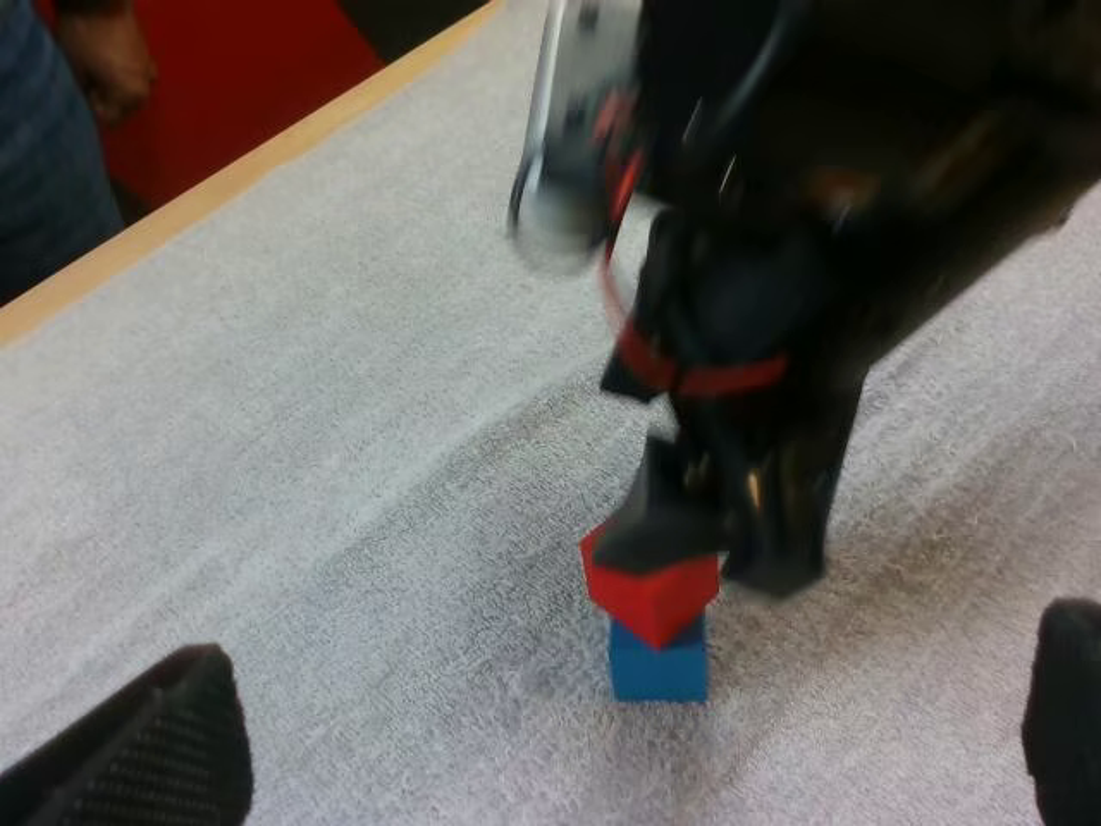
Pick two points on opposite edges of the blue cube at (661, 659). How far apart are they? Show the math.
Actual span ≈ 3.9 cm
Edge pixels: (609, 659), (706, 659)
Span in the image = 706 − 609 = 97 px
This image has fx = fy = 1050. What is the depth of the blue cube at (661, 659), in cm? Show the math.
Distance from the camera = focal length × actual span / span in the image = 1050 × 3.9 / 97 = 42.2 cm
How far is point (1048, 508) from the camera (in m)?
0.487
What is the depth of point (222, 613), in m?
0.506
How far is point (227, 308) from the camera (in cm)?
65.9
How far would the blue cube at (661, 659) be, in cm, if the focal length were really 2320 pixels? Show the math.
Distance from the camera = focal length × actual span / span in the image = 2320 × 3.9 / 97 = 93.3 cm
